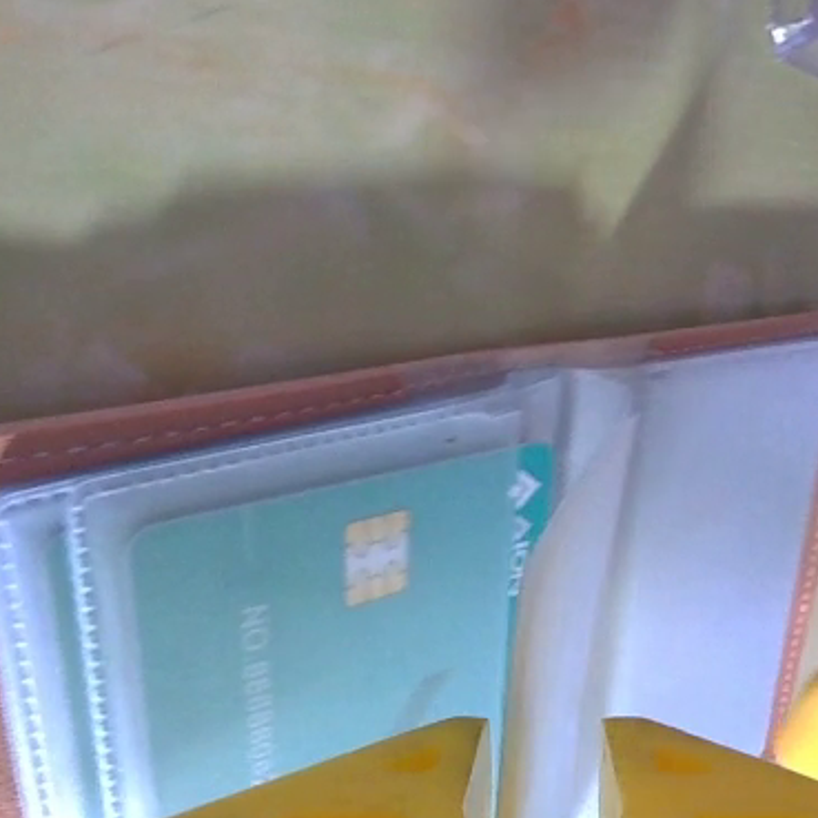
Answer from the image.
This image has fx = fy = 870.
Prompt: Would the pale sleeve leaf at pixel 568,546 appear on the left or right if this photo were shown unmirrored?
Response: right

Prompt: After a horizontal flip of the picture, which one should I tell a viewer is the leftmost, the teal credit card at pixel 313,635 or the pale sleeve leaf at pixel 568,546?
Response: the pale sleeve leaf

